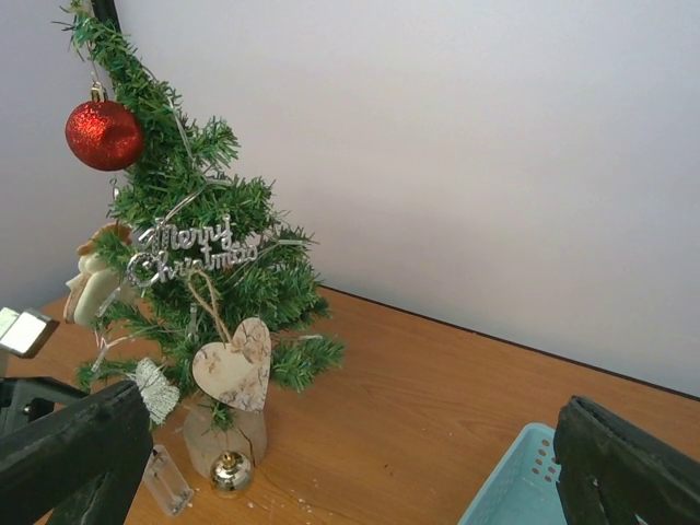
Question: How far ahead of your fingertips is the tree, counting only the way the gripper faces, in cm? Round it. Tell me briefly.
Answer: The tree: 25 centimeters.

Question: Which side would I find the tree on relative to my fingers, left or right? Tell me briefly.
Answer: Looks like left.

